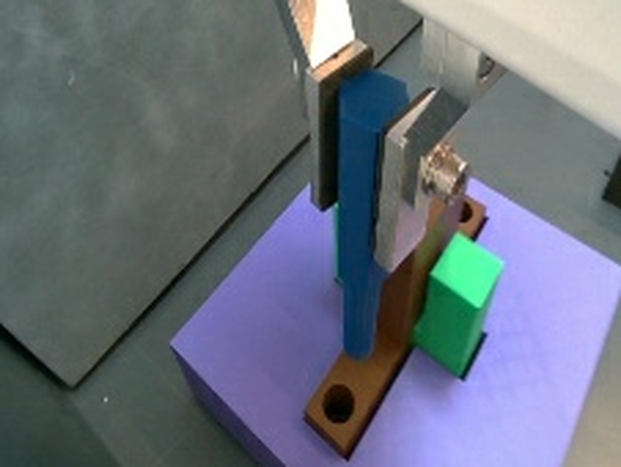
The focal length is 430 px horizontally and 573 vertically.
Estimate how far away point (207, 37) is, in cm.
39.3
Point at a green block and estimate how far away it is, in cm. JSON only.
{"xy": [463, 284], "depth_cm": 23.4}
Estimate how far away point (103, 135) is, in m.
0.342
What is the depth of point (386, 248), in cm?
13.7
